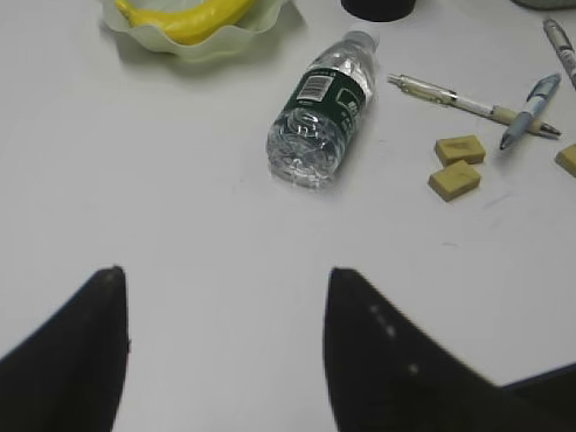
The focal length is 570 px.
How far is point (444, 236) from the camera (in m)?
0.415
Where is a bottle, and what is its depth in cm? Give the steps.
Pixel: (311, 134)
Edge pixels: (297, 87), (360, 119)
Span in pixels = √((360 − 297)² + (119 − 87)²) = 71 px
Actual span ≈ 5.6 cm
Distance from the camera = focal length × actual span / span in pixels = 570 × 5.6 / 71 = 45.0 cm
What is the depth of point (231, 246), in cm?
41.5
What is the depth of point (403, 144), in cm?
47.8
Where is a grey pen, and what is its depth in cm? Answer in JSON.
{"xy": [545, 89], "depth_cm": 49.1}
